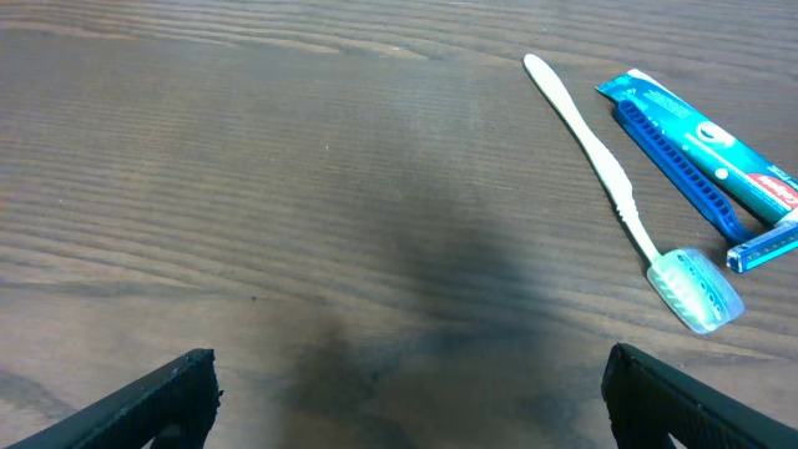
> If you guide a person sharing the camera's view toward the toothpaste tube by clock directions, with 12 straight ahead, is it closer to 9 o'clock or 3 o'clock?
3 o'clock
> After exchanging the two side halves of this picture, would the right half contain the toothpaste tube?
no
